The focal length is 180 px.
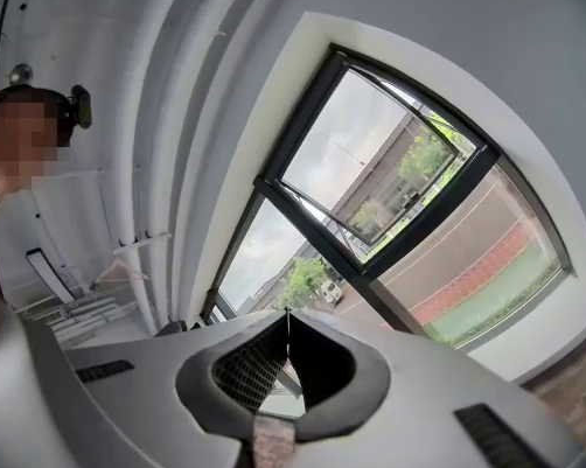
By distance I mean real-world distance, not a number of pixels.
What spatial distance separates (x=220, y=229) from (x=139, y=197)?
0.59 metres

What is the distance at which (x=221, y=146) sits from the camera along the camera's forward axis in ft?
2.75

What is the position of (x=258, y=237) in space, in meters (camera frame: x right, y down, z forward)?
(-0.282, 0.030, 1.421)

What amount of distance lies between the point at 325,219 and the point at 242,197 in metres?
0.58

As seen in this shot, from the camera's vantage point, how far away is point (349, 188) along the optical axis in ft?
3.44

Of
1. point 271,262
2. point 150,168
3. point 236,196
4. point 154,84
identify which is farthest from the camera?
point 271,262

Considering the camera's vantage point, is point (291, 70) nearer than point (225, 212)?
Yes

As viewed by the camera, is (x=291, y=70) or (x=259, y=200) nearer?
(x=291, y=70)

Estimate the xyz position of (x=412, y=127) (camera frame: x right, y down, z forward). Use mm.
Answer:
(668, -574, 768)

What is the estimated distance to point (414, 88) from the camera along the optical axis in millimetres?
513

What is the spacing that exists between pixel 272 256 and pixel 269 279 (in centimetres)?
25.2

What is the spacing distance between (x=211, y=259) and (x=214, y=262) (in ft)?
0.27

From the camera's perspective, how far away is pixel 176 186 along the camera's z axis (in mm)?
978

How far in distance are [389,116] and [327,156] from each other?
1.397ft

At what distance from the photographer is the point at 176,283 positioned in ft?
5.78

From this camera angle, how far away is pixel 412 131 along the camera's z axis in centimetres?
77.5

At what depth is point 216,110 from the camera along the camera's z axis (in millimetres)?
756

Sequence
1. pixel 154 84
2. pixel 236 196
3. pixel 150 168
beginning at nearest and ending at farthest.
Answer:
pixel 154 84, pixel 150 168, pixel 236 196

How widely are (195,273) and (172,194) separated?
2.499ft

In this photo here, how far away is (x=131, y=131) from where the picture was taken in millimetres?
510

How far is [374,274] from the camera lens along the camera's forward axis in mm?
856

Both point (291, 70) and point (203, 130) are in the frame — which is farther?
point (203, 130)

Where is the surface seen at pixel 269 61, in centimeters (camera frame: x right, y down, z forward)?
(-9.6, -74.1, 55.3)
